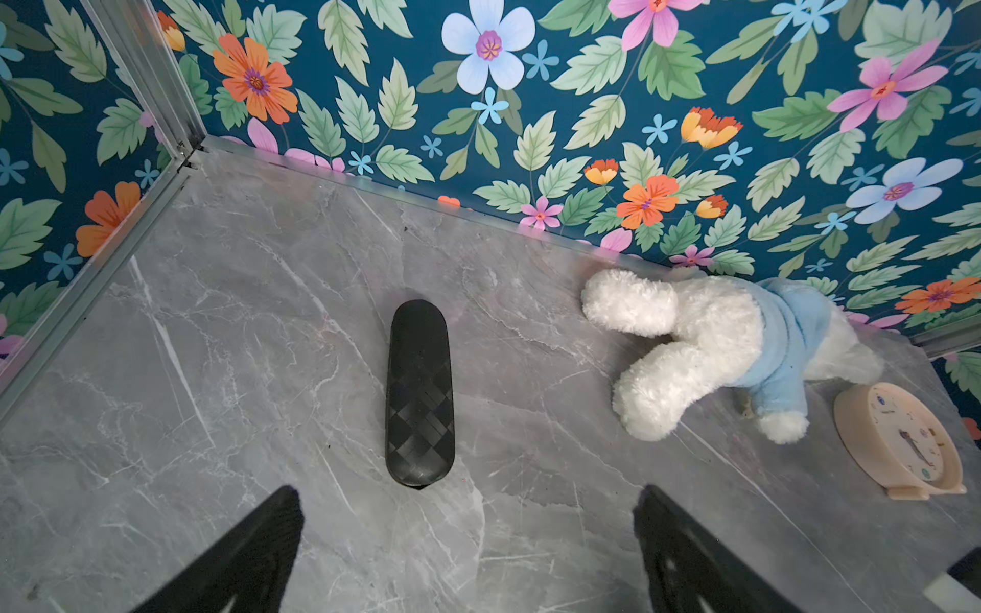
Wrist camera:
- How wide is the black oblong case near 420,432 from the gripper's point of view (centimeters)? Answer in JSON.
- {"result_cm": 5.8}
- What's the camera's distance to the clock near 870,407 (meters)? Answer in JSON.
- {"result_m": 0.432}
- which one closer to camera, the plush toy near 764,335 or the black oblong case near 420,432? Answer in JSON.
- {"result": "black oblong case"}
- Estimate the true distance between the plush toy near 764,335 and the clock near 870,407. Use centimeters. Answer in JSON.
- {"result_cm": 23.9}
